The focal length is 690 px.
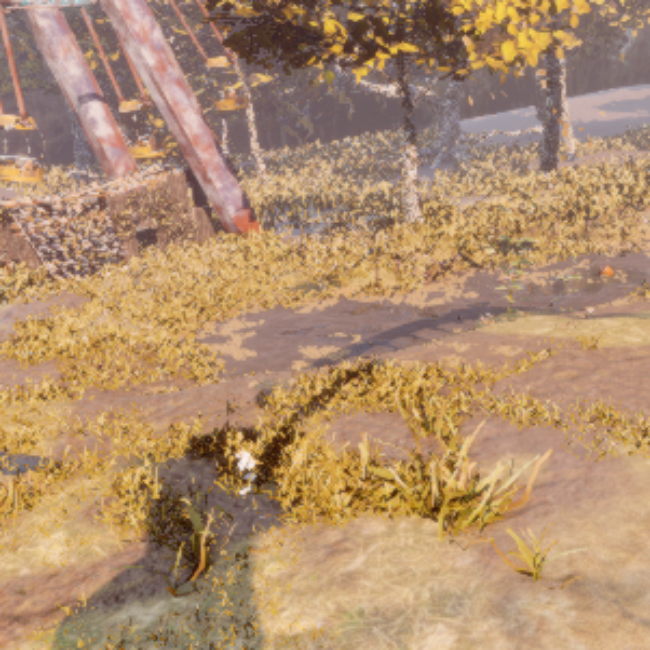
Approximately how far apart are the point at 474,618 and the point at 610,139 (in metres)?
72.7

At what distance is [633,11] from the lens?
54.3m

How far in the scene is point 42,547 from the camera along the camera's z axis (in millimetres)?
10387

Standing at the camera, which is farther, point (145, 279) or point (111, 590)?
point (145, 279)

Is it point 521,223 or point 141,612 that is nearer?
point 141,612

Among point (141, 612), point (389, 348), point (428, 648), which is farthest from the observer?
point (389, 348)

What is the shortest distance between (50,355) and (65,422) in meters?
5.65

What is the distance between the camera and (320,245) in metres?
30.9

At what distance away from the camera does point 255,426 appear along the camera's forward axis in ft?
41.0

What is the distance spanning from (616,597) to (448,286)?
18.2 m

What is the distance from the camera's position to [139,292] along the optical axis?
27.9 metres

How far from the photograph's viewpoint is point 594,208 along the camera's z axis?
30.7 meters

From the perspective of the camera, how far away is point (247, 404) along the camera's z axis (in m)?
14.5

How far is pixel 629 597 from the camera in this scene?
725 cm

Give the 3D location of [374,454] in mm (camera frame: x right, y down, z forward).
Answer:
(886, 2145, 11509)

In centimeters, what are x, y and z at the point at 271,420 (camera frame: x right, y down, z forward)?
(-90, 180, 1359)

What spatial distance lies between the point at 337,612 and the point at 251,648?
101cm

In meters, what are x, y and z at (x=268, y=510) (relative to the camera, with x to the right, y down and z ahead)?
(-0.72, 2.67, 10.32)

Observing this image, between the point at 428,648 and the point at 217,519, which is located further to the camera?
the point at 217,519

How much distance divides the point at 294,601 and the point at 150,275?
74.4 ft

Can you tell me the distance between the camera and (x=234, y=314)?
2420cm

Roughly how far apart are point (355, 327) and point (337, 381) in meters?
7.22

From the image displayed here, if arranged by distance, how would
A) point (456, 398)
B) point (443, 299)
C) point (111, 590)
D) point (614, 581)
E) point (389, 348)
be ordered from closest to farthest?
point (614, 581)
point (111, 590)
point (456, 398)
point (389, 348)
point (443, 299)
